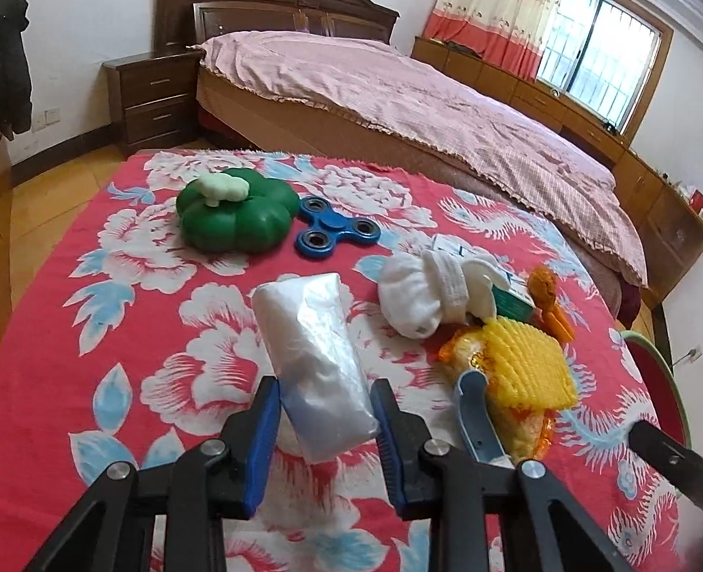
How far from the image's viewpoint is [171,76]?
1.114 meters

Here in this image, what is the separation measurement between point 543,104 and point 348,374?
3222mm

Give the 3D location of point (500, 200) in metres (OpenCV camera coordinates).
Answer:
(0.366, -0.211, 0.719)

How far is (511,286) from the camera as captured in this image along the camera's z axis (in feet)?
0.733

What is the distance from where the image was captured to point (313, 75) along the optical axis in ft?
3.260

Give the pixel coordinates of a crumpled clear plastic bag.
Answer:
[315,361]

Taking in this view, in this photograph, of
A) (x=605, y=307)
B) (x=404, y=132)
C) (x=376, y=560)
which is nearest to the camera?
(x=376, y=560)

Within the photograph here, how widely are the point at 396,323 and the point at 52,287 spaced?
238mm

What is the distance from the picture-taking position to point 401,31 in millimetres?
2448

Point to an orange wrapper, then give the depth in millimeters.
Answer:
[523, 424], 151 millimeters

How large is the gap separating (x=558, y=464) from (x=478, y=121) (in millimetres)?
1241

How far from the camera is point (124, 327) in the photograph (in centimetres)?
15.5

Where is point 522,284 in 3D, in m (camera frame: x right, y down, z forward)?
(0.137, -0.003, 0.234)

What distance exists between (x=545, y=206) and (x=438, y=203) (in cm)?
52.2

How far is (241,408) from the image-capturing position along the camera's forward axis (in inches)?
5.70

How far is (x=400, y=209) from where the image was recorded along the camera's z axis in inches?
12.26

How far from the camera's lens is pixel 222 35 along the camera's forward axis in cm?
129.0

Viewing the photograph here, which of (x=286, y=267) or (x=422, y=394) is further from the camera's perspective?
(x=286, y=267)

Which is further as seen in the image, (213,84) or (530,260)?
(213,84)
